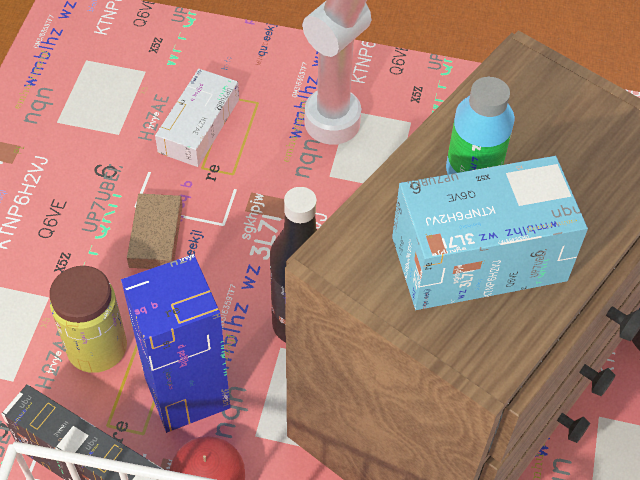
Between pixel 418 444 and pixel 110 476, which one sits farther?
pixel 110 476

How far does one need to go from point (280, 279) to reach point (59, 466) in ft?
0.93

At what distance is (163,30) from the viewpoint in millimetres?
1477

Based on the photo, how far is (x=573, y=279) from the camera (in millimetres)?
890

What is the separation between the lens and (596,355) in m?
1.07

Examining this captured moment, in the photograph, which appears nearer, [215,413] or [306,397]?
[306,397]

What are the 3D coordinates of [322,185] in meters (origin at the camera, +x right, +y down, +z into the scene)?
(0.003, -0.065, 1.342)

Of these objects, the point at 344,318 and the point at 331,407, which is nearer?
the point at 344,318

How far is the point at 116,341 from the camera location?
116.8 centimetres

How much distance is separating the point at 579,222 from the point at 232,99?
65.5 cm

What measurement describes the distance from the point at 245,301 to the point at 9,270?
270mm

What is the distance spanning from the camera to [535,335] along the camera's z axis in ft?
2.83

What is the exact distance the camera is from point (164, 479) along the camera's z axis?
906 millimetres

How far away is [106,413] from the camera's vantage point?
3.846 feet

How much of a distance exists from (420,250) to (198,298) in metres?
0.28

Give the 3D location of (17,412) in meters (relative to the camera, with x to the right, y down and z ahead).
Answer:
(-0.289, 0.165, 1.072)

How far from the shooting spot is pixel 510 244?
0.82 meters
